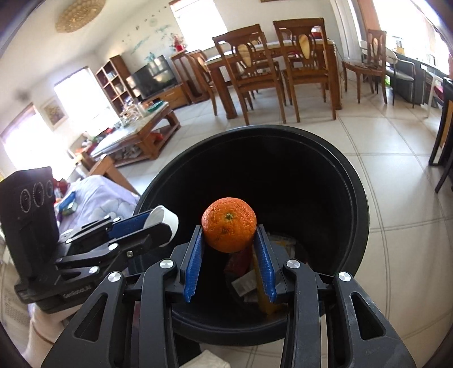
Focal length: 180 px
- Is the television a place that the orange at [228, 224] reaches by moving closer to the camera or farther from the camera?
- Farther
- Would you say the orange at [228, 224] is narrower than 7.6 cm?
- Yes
- If the bookshelf at [113, 82] had to go to where the orange at [228, 224] is, what would the move be in the camera's left/right, up/down and forward/back directions?
- Right: 277.3 cm / down: 266.1 cm / back: 293.1 cm
